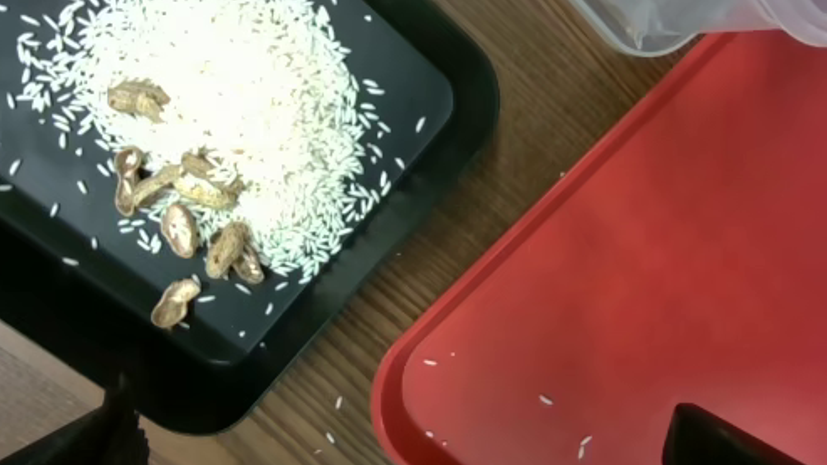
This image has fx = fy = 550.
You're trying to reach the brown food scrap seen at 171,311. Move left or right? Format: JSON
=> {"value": "left"}
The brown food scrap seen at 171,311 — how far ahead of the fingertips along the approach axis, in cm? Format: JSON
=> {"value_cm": 12.9}
